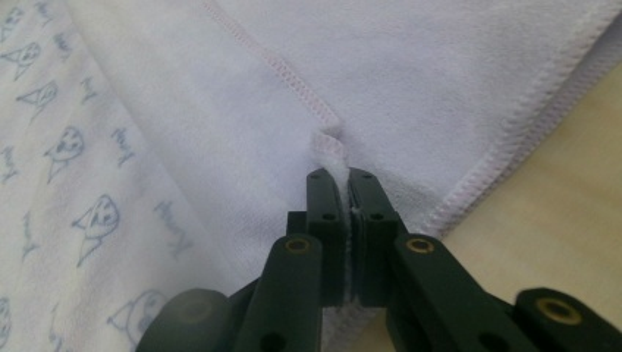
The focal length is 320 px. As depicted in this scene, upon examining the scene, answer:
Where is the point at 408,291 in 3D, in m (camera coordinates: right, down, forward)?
(0.019, 0.022, 0.062)

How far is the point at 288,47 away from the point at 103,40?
126mm

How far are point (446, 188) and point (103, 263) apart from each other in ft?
0.467

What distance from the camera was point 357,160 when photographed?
0.391ft

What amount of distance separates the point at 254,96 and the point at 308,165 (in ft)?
0.180

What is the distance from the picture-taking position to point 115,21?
209 millimetres

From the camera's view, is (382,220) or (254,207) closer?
(382,220)

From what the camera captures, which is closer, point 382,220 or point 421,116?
point 382,220

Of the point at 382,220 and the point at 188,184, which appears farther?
the point at 188,184

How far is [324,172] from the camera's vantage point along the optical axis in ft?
0.339

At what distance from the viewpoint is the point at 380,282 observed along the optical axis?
77 millimetres

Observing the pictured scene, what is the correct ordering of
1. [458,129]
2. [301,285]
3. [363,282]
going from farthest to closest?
[458,129], [363,282], [301,285]

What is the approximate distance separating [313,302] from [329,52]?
13.0 centimetres

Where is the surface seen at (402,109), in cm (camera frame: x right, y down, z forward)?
(3.6, -2.6, 12.4)

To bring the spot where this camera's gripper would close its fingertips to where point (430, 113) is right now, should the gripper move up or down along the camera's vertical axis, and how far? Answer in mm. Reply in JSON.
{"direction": "up", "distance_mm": 29}

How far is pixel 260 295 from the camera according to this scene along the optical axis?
55mm

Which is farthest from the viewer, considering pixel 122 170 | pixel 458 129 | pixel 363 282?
pixel 122 170

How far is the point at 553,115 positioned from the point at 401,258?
85mm

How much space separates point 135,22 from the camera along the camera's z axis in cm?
20.5

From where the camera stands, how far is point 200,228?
129 millimetres

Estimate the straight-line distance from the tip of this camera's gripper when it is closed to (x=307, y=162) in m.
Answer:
0.019

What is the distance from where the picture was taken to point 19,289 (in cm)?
15.9

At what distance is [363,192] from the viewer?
0.291 ft

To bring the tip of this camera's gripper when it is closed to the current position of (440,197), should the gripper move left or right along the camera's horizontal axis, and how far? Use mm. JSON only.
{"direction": "right", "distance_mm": 32}

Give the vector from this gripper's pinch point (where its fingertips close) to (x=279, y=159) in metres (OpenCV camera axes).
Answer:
(-0.021, -0.013, 0.017)

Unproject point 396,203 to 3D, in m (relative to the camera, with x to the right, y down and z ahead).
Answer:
(0.029, 0.009, 0.107)
